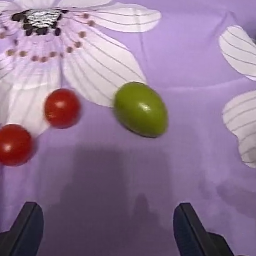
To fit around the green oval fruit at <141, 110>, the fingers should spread 4.6 centimetres.
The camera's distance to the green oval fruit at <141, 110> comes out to 19.5 centimetres.
